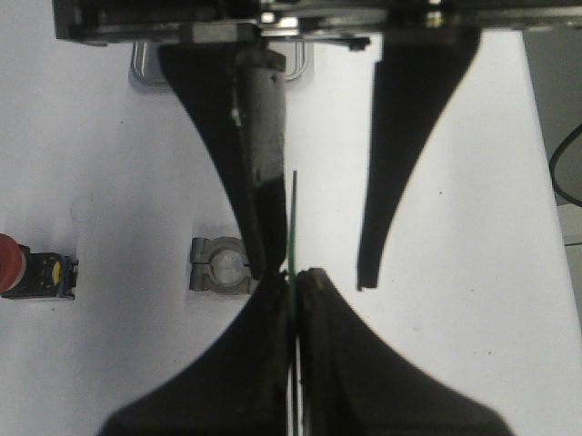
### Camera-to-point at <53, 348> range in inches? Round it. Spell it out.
Twelve inches.

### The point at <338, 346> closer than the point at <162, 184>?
Yes.

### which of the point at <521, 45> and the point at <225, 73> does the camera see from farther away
The point at <521, 45>.

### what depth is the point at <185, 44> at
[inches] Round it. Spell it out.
Four inches.

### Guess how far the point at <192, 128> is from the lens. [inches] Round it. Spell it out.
Fourteen inches.

